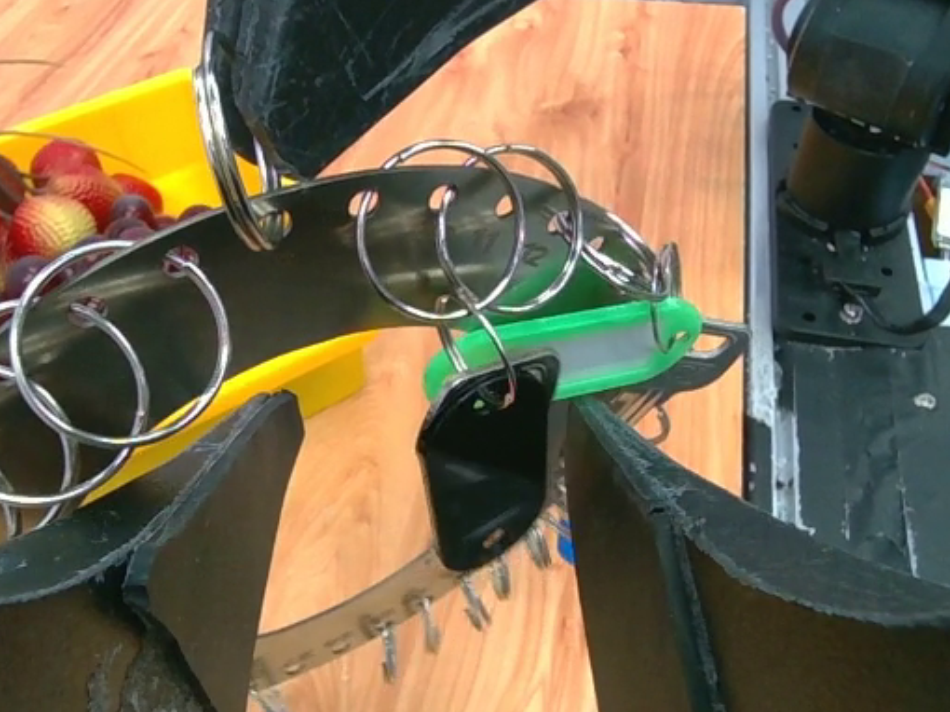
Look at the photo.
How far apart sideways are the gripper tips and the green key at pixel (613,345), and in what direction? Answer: right by 3.1 centimetres
